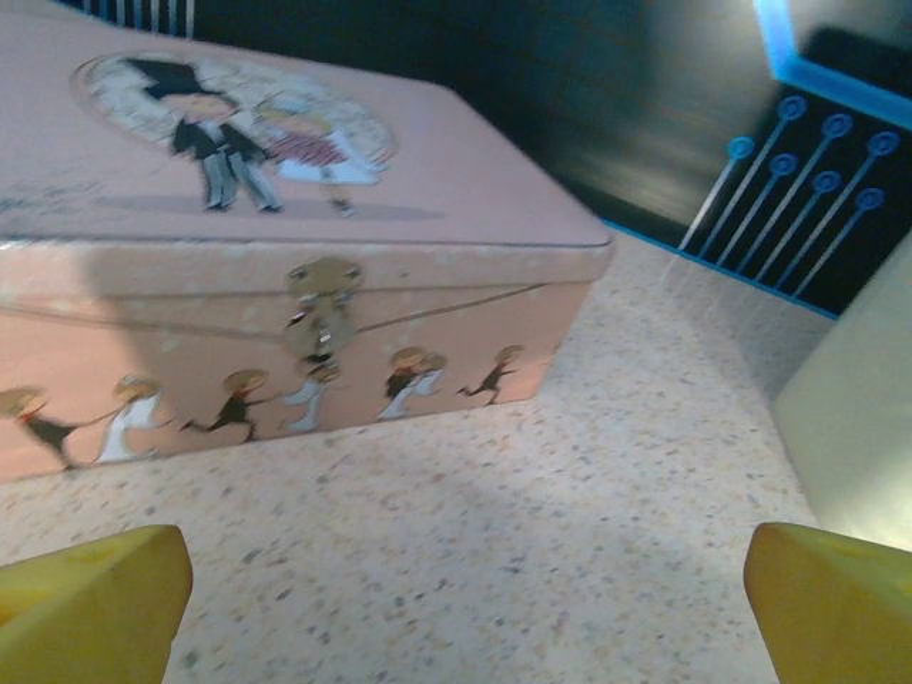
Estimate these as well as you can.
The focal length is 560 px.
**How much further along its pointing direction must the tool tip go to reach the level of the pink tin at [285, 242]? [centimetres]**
8.2 cm.

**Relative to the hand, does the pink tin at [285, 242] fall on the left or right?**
Left.

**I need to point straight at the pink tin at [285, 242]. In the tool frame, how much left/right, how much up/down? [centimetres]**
4.9 cm left / 3.0 cm up.

